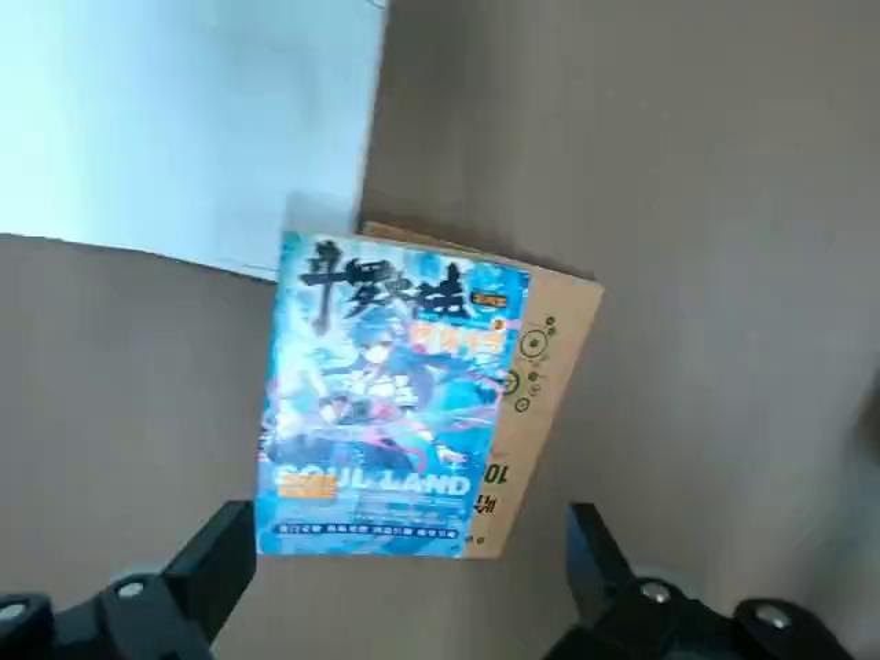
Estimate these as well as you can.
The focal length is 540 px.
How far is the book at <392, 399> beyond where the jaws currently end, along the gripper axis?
approx. 0.17 metres
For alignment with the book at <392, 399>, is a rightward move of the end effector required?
no
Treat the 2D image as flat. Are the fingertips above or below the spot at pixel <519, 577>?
above
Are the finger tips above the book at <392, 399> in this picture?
no
